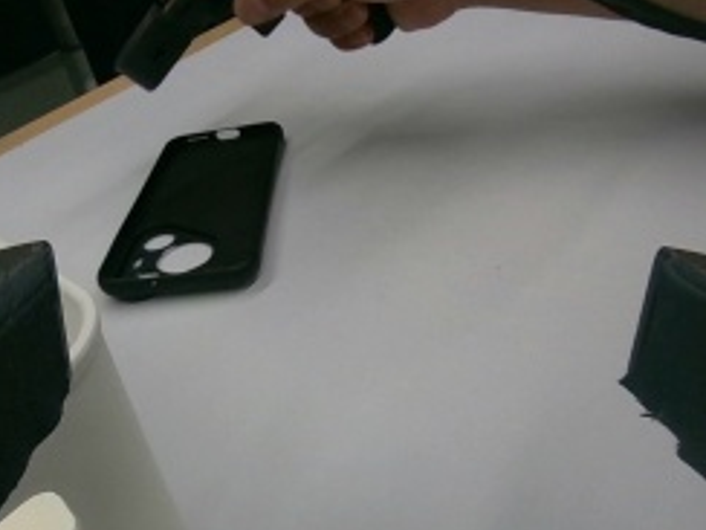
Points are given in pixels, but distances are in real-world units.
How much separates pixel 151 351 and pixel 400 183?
0.526 feet

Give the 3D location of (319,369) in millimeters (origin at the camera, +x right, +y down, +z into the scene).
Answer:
(-13, 40, 239)

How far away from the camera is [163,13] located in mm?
317

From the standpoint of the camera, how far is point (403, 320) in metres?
0.255

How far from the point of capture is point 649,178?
31.4 centimetres

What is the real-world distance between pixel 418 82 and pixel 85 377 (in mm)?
376

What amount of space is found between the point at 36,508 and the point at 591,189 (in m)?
0.275

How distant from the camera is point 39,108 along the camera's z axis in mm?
1760

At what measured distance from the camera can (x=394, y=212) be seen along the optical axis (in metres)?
0.319

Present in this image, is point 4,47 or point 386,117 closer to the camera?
point 386,117

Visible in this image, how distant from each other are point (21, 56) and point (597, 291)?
1.955 m

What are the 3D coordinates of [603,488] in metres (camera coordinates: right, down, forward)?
(0.073, 0.065, 0.185)

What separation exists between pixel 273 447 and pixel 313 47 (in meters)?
0.421

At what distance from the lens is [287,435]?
0.703 feet

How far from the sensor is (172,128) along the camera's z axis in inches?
17.89

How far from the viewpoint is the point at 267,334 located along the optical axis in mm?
258

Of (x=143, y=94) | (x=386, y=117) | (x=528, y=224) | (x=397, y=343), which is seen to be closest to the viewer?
(x=397, y=343)

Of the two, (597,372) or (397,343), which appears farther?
(397,343)

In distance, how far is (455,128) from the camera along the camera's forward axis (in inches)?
15.19

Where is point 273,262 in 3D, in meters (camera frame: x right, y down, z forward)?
(-0.039, -0.001, 0.300)

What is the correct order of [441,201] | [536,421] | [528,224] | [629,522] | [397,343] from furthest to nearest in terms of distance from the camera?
[441,201] → [528,224] → [397,343] → [536,421] → [629,522]

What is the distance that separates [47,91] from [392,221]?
177.6 centimetres
